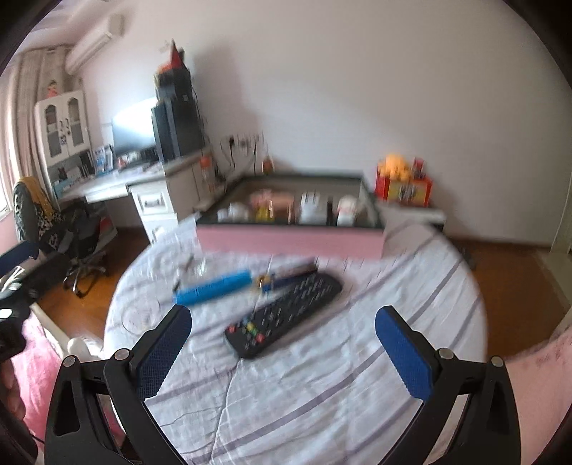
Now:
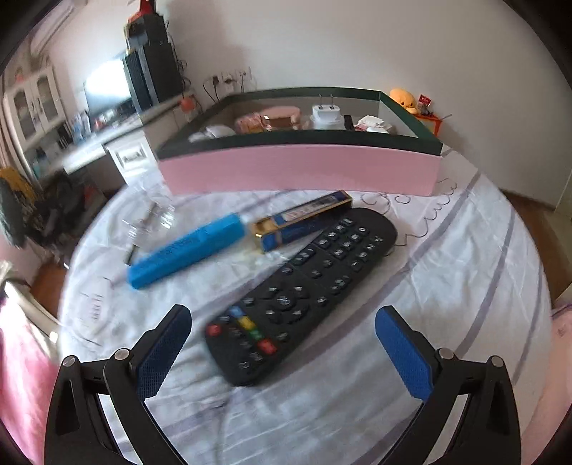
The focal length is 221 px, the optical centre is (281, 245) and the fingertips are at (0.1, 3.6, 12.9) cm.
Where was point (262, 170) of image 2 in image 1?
[265, 243]
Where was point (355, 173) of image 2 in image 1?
[326, 246]
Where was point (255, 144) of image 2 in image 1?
[262, 227]
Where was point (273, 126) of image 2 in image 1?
[274, 214]
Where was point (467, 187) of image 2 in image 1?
[415, 251]
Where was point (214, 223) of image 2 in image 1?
[233, 274]
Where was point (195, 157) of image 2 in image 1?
[223, 230]
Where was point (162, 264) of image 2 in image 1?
[200, 295]
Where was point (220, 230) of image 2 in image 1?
[237, 279]
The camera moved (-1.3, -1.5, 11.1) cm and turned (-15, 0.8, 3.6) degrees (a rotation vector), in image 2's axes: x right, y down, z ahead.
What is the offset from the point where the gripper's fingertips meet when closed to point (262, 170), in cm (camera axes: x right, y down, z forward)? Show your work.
Same point in image 1: (265, 243)
Lens distortion: too large to triangulate
Estimated depth: about 18.8 cm
Right of the camera: about -1.7 cm
Down from the camera: about -6.7 cm
Offset = (right, down, depth) - fingertips = (-1.7, -6.7, 18.8) - (0.1, 3.6, 12.9) = (-1.8, -10.3, 5.9) cm
Between the fingers? no
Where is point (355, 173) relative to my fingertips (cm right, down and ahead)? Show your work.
Same point in image 1: (326, 246)
Lens distortion: too large to triangulate
Estimated depth: about 17.6 cm
Right of the camera: about 6.4 cm
Down from the camera: about -6.2 cm
Offset = (right, down, depth) - fingertips = (6.4, -6.2, 17.6) - (0.1, 3.6, 12.9) = (6.3, -9.8, 4.7) cm
Between the fingers? no
